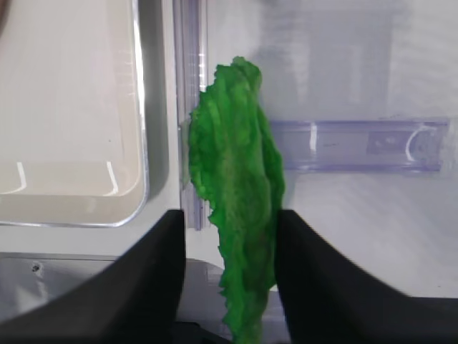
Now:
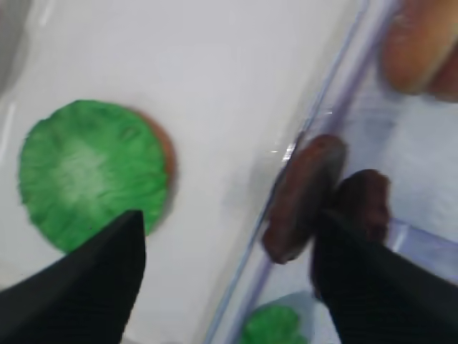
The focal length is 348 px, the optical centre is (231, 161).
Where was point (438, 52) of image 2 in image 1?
out of view
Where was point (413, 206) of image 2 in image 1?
out of view
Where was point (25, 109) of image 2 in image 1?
out of view
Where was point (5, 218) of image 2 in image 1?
out of view
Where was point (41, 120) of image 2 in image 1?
out of view
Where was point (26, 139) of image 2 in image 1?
out of view
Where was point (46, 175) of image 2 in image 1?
out of view
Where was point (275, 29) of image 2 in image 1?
out of view
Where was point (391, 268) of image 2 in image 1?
on the gripper
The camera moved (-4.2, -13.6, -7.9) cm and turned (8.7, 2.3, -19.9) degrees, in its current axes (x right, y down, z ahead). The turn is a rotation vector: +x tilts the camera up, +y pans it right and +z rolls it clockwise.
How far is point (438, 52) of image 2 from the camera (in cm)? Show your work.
Same point in image 1: out of view, so can't triangulate
Depth by eye ≈ 21.2 cm
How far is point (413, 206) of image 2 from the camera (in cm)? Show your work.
Same point in image 1: out of view, so can't triangulate
Depth by eye ≈ 28.1 cm
